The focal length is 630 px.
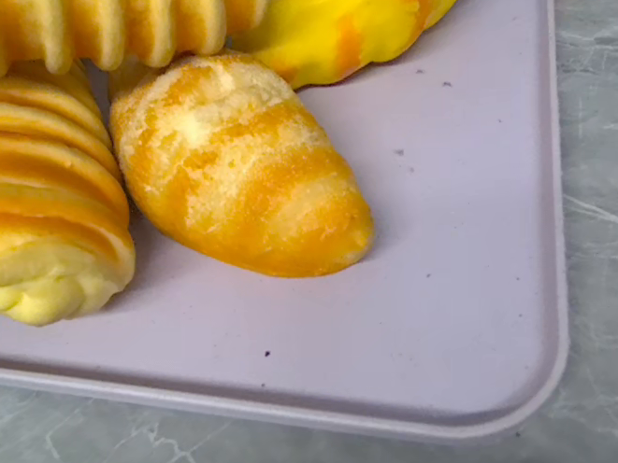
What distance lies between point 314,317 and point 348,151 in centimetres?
7.8

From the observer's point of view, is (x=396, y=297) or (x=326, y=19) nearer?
(x=396, y=297)

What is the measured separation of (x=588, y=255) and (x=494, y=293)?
3.7 centimetres

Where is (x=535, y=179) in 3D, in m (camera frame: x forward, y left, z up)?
(0.237, -0.087, 0.018)

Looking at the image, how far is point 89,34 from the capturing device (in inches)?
7.48

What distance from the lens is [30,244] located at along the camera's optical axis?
0.176 metres

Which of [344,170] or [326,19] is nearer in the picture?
[344,170]

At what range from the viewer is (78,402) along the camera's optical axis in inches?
7.84

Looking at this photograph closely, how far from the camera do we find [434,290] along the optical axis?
209 mm

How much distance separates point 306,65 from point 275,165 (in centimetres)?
7.1

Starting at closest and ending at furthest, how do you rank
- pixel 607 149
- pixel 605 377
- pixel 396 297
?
pixel 605 377, pixel 396 297, pixel 607 149

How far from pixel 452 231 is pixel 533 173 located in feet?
0.141

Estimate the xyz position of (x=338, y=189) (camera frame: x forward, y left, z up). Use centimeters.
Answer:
(20.3, -1.1, 1.2)

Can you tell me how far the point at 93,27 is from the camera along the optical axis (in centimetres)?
18.9

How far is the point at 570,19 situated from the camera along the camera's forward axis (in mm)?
304

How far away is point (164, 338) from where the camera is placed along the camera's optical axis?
20.9 cm

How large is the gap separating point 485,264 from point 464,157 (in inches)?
2.03

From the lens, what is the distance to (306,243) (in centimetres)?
20.1

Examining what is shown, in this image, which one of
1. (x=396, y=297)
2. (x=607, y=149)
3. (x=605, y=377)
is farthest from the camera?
(x=607, y=149)

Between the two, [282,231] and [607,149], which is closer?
[282,231]

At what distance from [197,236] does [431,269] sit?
8.0 cm

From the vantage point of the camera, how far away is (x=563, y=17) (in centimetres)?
30.6

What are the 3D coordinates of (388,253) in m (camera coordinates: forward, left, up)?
(0.222, -0.029, -0.008)
